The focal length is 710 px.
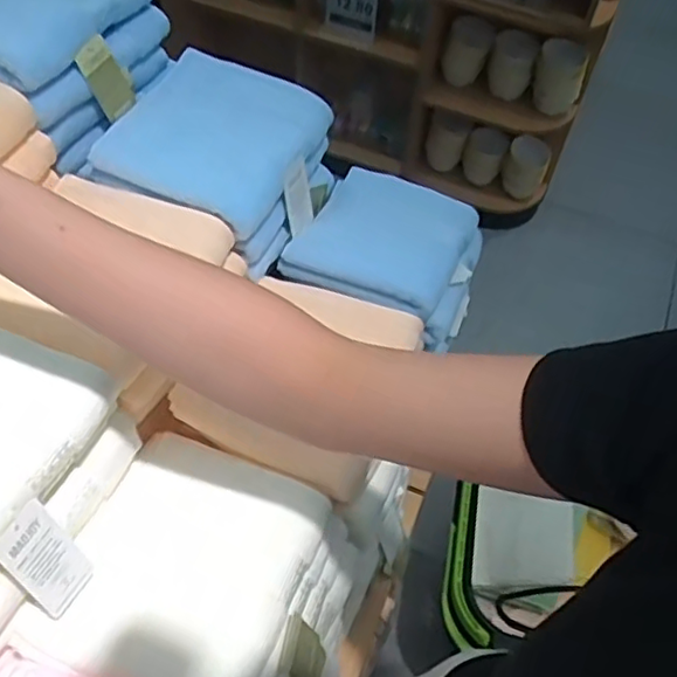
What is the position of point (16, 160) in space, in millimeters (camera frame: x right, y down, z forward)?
(-277, -153, 607)

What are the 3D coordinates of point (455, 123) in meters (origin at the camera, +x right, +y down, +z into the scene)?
(0.315, -0.578, 1.879)

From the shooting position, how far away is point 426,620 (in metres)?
1.45

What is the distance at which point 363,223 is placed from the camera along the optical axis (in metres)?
0.71

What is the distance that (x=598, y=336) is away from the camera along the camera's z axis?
7.999 ft

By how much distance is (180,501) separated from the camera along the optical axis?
547mm

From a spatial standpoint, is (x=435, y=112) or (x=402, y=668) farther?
(x=435, y=112)

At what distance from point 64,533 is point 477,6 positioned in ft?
5.03

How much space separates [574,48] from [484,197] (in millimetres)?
528

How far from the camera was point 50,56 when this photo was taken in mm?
585

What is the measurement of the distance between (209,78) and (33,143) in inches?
7.37

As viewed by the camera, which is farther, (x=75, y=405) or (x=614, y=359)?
(x=75, y=405)

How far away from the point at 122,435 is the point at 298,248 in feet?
0.87

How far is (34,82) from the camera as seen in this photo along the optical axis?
587 mm

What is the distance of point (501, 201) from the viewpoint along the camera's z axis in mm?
2126

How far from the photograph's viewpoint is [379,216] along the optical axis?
28.07 inches

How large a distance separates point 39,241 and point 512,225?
73.22 inches

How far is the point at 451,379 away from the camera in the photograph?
36.8cm

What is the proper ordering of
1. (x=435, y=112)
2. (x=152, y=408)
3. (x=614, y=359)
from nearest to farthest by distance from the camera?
(x=614, y=359) → (x=152, y=408) → (x=435, y=112)

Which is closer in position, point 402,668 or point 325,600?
point 325,600

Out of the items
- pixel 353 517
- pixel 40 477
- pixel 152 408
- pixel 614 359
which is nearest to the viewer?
pixel 614 359

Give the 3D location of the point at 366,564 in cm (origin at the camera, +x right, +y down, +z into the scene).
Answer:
(2.8, 22.5, 70.8)

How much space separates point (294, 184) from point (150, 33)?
211 millimetres
